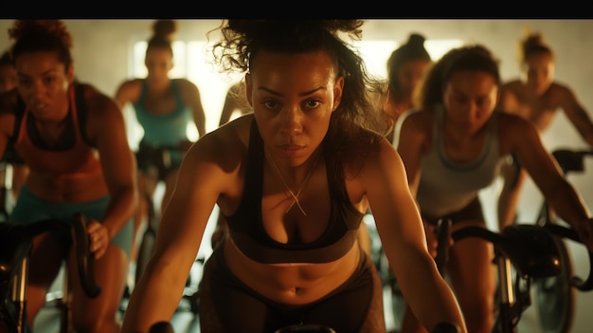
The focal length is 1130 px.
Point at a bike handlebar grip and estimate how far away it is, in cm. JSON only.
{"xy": [84, 256], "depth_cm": 249.9}
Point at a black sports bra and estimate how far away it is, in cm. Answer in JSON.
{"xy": [281, 251], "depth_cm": 237.7}
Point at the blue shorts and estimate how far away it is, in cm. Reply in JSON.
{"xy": [65, 212], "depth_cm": 309.8}
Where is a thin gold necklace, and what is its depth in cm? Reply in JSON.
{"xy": [286, 185], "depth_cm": 236.6}
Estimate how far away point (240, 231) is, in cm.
237.7
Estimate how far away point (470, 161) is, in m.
3.070
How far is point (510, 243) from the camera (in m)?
2.479
